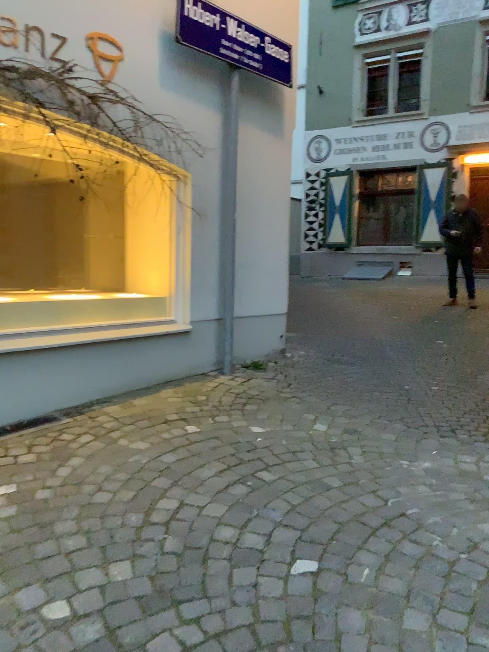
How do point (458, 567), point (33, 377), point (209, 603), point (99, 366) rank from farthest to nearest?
point (99, 366) > point (33, 377) > point (458, 567) > point (209, 603)

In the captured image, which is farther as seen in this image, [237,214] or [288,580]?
[237,214]

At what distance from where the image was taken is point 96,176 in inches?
134

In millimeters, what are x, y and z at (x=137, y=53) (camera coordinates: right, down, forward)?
(-699, -1749, 3562)

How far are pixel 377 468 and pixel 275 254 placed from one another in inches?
104

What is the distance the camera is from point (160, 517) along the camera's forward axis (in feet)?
7.22

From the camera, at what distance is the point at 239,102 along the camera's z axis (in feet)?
14.4

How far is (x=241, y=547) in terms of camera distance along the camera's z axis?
2.02 meters

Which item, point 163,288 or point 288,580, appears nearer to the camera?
point 288,580

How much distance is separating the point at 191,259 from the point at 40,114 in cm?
151

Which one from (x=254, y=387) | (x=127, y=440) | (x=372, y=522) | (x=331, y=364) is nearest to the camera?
(x=372, y=522)

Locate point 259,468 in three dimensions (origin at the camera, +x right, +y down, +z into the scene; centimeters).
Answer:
(8, 74, 268)

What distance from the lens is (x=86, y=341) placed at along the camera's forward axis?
350 centimetres

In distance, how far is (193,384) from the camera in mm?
3969

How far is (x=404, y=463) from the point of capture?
282 centimetres

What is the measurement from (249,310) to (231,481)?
2.35 meters

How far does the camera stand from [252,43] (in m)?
4.12

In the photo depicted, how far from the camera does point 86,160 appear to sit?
330 cm

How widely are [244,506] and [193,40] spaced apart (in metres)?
3.12

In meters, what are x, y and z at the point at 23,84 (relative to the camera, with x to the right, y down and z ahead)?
(-1.23, -1.30, 3.00)

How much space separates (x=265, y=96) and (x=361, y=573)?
3957mm

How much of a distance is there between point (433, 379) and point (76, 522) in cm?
318

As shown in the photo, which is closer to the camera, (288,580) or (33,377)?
(288,580)
